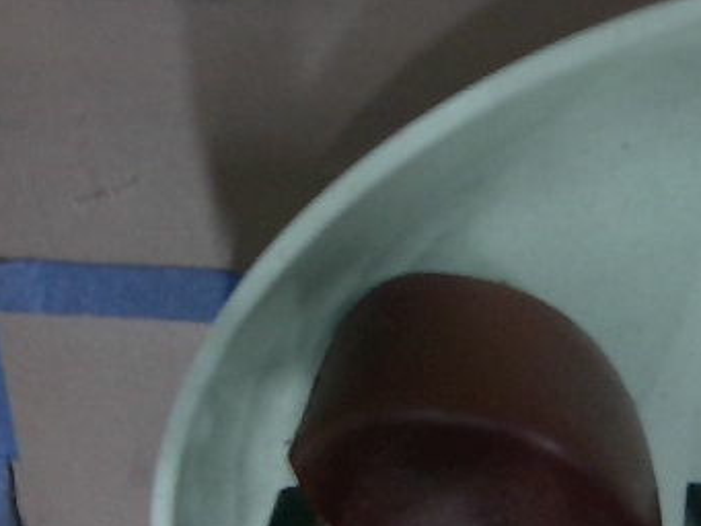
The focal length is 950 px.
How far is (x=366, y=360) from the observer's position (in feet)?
0.41

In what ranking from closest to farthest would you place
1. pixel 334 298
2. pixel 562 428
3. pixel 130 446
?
pixel 562 428 → pixel 334 298 → pixel 130 446

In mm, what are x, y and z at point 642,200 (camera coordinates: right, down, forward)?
(42, -9, 133)

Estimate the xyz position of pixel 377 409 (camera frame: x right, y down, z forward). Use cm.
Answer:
(0.3, 1.8, 11.8)

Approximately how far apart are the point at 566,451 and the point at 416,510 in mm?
20

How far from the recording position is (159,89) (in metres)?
0.14

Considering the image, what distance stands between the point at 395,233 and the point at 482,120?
0.03 meters

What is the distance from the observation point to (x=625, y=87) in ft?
0.38

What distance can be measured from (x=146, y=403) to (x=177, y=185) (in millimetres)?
44

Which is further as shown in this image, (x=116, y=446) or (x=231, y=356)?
(x=116, y=446)

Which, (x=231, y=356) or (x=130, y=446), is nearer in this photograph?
(x=231, y=356)

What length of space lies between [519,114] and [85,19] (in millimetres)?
61

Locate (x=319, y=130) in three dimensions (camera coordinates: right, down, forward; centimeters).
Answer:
(-0.4, -1.9, 13.5)

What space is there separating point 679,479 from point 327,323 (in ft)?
0.23

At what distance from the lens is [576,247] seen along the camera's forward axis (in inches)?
5.44

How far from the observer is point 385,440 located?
0.384 ft

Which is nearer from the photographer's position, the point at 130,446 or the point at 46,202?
the point at 46,202

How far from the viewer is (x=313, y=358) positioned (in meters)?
0.15

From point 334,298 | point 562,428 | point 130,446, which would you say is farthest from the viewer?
point 130,446

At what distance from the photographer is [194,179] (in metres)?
0.14

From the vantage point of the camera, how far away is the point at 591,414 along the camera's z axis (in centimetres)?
12.2

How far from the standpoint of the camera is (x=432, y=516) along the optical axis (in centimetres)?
12.0
